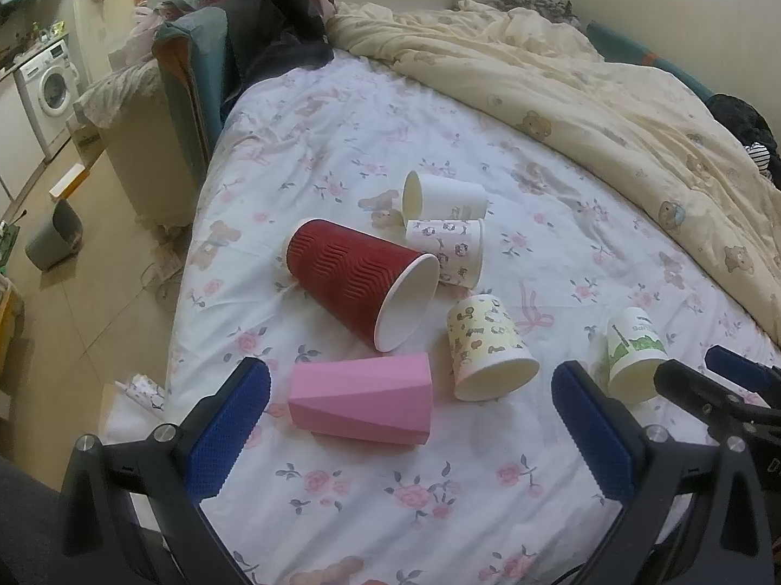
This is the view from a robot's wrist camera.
Counting objects from the left edge of the photo, would the white paper cup at (635, 348) be counted before the yellow patterned cup at (493, 362)?
Answer:
no
Which side of the white paper cup at (635, 348), right or left as the camera sees it, would you poke so that it slides closer to the red ribbed cup at (376, 284)?
Answer:
right
